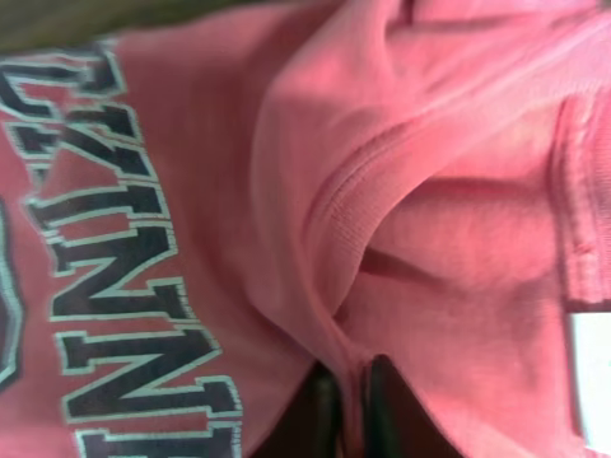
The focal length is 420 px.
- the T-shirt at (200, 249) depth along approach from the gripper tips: 4 cm.
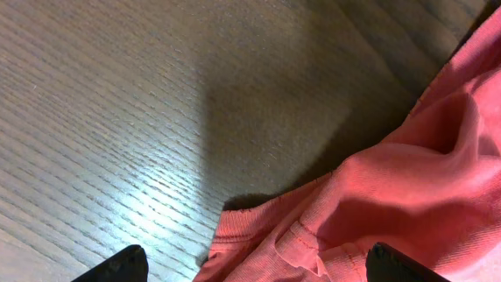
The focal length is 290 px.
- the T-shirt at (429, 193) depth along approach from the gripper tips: 5 cm.
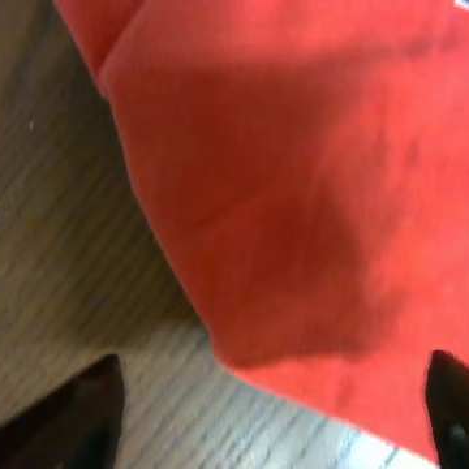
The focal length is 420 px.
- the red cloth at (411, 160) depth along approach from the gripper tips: 5 cm.
